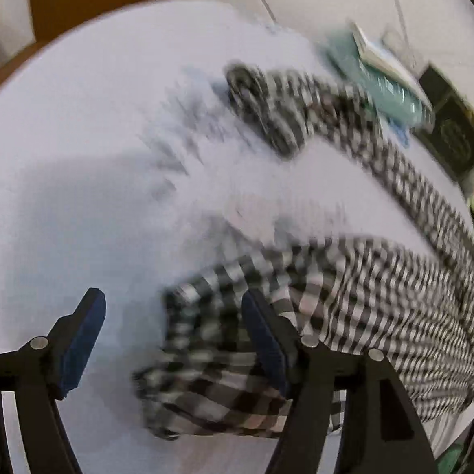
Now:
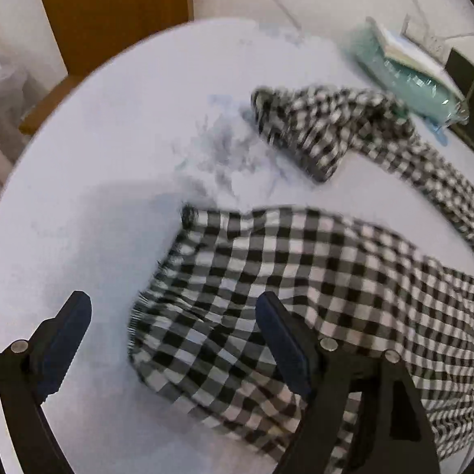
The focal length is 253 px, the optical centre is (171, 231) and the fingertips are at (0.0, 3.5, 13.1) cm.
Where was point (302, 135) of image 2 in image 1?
[274, 114]
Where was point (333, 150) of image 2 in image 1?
[301, 132]
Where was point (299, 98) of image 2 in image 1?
[272, 79]
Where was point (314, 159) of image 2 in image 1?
[283, 137]
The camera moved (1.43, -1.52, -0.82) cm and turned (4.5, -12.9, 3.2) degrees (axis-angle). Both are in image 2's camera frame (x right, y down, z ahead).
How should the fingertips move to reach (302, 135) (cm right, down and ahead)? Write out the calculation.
Match in image 1: (274, 114)
Lens distortion: too large to triangulate
Estimated depth ≈ 18.4 cm
Right of the camera ≈ 11.2 cm
Down from the camera ≈ -8.2 cm
From the fingertips = (right, down, depth) − fingertips = (11.2, -8.2, 18.4) − (0.0, 3.5, 13.1) = (11.2, -11.7, 5.3) cm
If I closed now, would that point be between the fingertips? no
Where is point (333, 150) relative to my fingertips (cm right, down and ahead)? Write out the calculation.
Match in image 1: (301, 132)
Lens distortion: too large to triangulate
Estimated depth ≈ 17.7 cm
Right of the camera ≈ 14.0 cm
Down from the camera ≈ -7.0 cm
From the fingertips = (right, down, depth) − fingertips = (14.0, -7.0, 17.7) − (0.0, 3.5, 13.1) = (14.0, -10.5, 4.6) cm
If I closed now, would that point be between the fingertips? no
